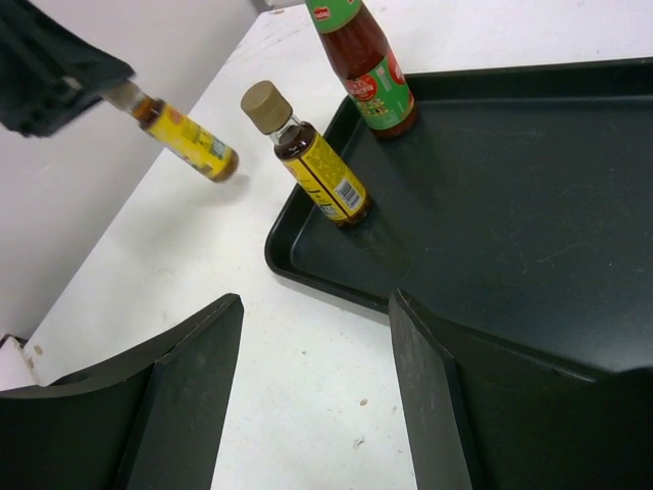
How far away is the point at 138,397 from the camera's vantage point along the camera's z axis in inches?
2.78

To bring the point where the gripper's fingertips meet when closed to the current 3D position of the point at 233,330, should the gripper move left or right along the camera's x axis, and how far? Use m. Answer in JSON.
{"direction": "left", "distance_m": 0.028}

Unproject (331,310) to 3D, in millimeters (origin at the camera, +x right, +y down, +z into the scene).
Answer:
(2, 54, 350)

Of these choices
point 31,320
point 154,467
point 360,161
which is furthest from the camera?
point 31,320

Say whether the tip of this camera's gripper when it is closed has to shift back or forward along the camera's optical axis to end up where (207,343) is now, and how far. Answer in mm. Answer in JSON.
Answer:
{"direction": "back", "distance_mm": 39}

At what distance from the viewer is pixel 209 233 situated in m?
0.493

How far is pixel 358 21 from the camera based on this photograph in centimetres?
31.6

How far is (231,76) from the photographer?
2.205 feet

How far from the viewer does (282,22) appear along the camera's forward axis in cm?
67.0

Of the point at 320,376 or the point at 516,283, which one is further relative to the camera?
the point at 320,376

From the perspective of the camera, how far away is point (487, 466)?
65 mm

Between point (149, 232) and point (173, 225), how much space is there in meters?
0.051

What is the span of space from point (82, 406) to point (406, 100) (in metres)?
0.380

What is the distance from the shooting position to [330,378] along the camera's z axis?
0.320 meters

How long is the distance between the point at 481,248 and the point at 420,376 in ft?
0.747

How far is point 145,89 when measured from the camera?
68.7 cm

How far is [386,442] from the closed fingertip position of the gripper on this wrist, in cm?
17.7

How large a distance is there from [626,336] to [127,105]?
42.5 centimetres

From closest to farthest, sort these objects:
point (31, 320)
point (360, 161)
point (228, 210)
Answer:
point (360, 161), point (228, 210), point (31, 320)

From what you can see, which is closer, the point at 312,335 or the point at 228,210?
the point at 312,335

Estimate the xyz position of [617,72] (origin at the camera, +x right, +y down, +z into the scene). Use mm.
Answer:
(217, -132, 297)

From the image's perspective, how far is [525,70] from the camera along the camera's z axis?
1.096 feet

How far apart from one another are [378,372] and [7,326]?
2.086 feet

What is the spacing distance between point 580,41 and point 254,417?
1.421 feet

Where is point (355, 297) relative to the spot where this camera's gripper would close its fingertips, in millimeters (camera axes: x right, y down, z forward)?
(27, 19, 169)

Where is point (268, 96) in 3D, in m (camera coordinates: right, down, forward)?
(-0.040, -0.103, 0.272)

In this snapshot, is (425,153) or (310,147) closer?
(310,147)
